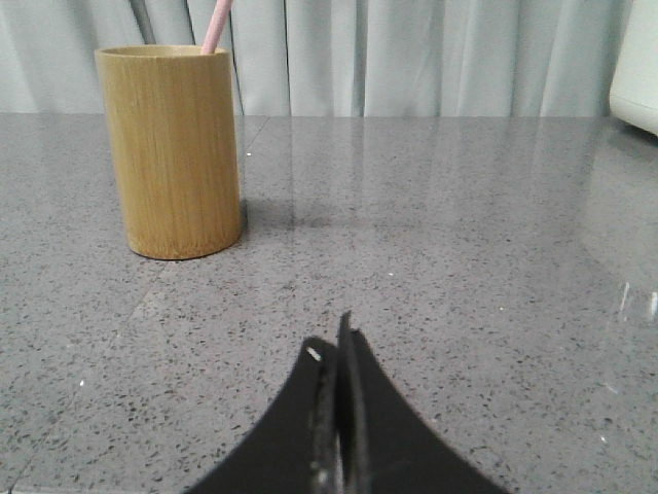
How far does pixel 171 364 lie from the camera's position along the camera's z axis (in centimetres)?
24.6

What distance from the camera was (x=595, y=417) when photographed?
0.703 feet

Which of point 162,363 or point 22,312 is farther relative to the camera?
point 22,312

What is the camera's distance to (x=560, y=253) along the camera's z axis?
35.0 centimetres

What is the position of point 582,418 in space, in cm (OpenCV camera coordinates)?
(10.7, 7.7, 21.4)

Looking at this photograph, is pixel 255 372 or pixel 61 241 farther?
pixel 61 241

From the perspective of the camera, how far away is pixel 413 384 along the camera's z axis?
0.763 ft

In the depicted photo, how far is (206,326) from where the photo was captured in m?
0.275

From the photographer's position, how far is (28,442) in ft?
0.671

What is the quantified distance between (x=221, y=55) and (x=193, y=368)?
0.188 metres

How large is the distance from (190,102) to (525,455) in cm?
25.2

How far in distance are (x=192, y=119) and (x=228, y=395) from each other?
16.8 cm

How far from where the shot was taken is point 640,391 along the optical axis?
0.228 metres

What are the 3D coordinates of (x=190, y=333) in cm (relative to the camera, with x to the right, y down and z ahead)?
(-7.1, 5.2, 26.9)

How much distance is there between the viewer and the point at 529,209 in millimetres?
422

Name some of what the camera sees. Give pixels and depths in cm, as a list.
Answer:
- bamboo holder [176, 149]: 31.2 cm

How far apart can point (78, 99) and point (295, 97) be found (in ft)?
1.061

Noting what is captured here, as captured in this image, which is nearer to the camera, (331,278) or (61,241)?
(331,278)
